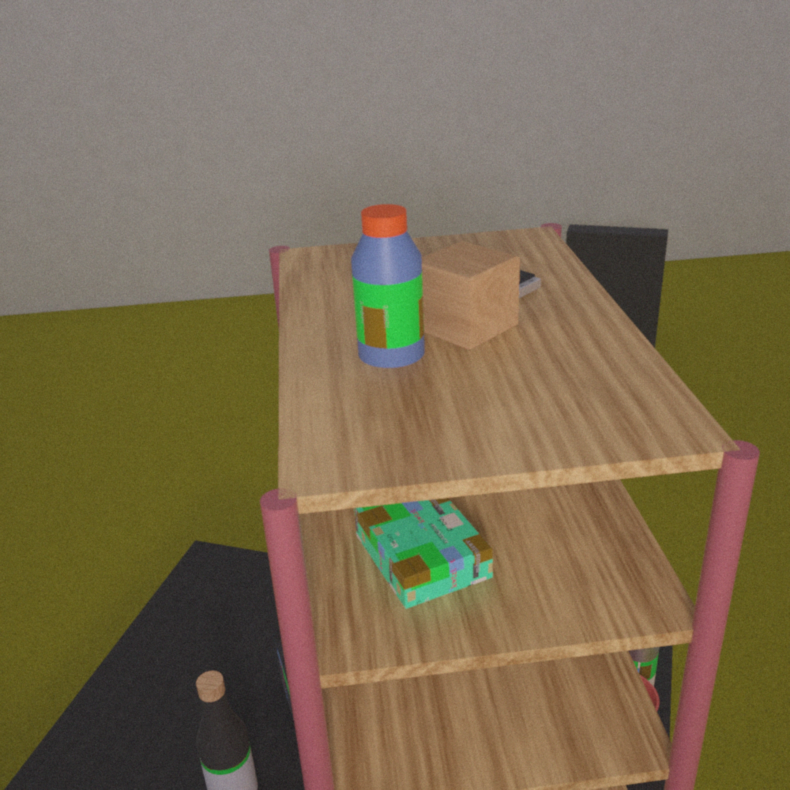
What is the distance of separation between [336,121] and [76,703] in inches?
120.60

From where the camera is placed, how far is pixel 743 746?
73.46 inches

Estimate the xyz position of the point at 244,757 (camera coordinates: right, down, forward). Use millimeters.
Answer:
(-179, 430, 1021)

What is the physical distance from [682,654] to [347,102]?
8.888 feet

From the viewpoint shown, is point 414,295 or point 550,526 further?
point 550,526

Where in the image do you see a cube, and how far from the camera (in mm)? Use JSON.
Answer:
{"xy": [469, 294], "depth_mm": 592}

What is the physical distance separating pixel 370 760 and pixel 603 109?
3.744m

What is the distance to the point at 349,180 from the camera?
155.57 inches

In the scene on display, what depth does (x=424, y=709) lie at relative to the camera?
686 millimetres

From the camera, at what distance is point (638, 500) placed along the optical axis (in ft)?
8.641

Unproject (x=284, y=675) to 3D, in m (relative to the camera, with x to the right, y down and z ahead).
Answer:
(-0.153, 0.389, 1.192)

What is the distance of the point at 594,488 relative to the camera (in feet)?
2.288

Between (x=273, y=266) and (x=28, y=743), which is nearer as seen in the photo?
(x=273, y=266)

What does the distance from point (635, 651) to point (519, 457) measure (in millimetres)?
757

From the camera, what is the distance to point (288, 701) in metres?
1.221

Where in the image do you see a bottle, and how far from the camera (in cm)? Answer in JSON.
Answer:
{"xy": [388, 290], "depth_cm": 56.9}

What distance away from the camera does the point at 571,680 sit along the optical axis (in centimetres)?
70.4

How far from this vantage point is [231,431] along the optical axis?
3093 mm

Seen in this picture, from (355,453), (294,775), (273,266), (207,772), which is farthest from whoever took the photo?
(294,775)
